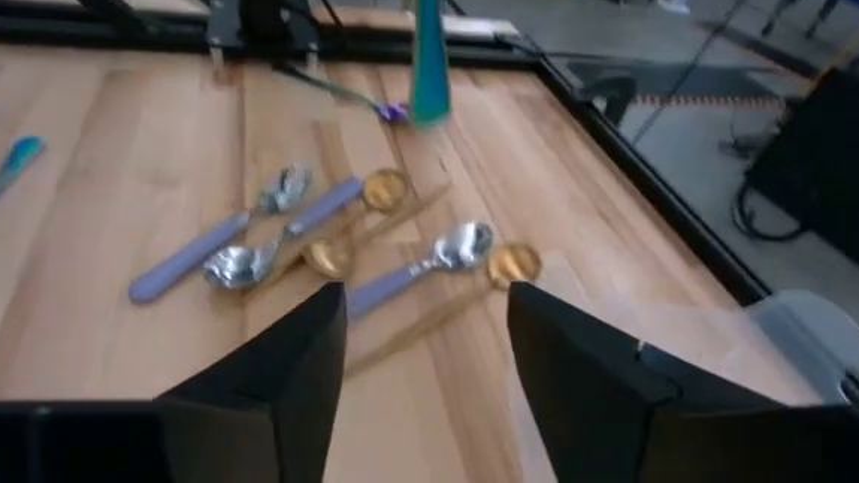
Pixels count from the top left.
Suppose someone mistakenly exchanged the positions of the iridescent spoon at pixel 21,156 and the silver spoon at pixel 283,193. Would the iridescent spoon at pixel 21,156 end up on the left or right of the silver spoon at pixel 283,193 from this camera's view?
right
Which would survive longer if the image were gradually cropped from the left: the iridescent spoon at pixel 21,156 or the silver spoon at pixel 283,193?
the silver spoon
